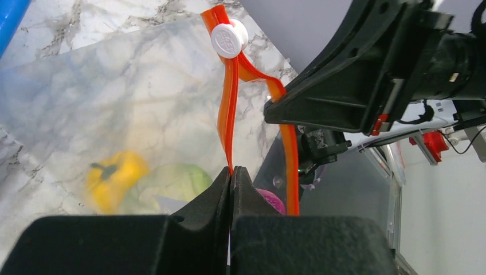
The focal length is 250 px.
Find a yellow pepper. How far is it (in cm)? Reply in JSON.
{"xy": [115, 173], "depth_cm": 34.6}
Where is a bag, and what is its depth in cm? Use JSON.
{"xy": [110, 105], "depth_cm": 36.8}
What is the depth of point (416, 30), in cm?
16.2
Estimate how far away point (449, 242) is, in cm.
200.3
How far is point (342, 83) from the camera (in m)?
0.194
